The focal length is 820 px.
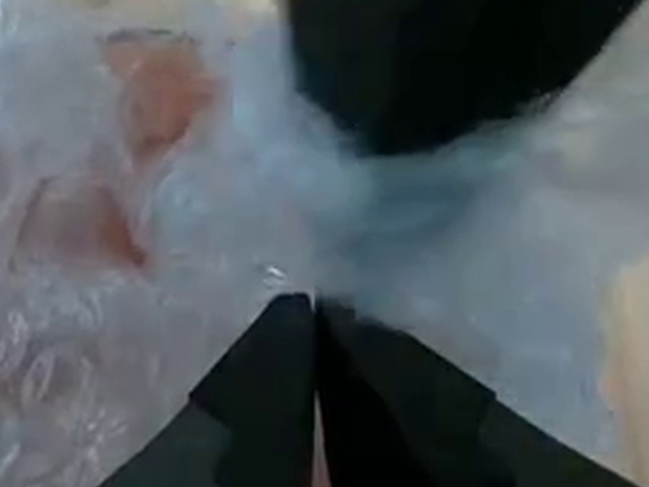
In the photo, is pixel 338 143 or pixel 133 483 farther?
pixel 338 143

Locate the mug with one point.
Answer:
[158,102]

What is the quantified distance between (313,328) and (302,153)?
0.028m

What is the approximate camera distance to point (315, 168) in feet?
0.369

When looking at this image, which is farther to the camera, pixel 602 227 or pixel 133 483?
pixel 602 227

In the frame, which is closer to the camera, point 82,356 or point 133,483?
point 133,483

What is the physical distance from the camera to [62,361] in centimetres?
11.8

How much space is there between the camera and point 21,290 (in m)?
0.119

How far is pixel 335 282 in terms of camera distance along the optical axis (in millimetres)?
116

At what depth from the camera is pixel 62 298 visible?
11.9 cm

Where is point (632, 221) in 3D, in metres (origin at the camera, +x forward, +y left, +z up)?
(0.131, -0.047, 0.004)

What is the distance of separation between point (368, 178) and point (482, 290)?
0.024 metres

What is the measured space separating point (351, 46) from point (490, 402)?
45 mm

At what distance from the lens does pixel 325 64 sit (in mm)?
102

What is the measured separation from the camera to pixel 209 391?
0.076m

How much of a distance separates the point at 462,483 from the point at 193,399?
25 millimetres

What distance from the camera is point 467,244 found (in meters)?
0.121

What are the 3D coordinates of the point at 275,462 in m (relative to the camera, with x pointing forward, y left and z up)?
(0.064, 0.004, -0.017)
